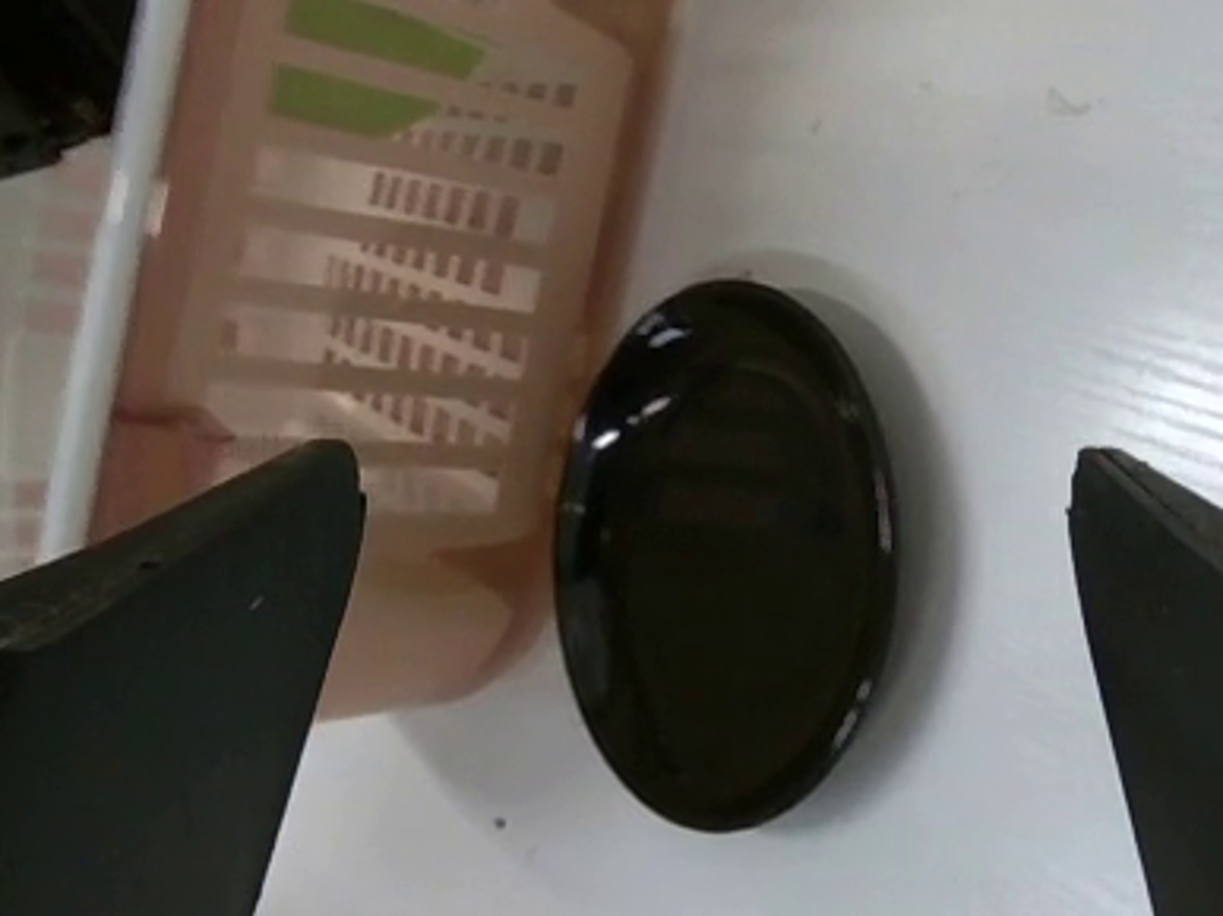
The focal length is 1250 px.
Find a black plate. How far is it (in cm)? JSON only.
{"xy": [725, 535], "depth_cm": 35.2}
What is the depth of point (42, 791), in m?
0.085
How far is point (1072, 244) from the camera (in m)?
0.284
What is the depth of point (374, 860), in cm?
50.6
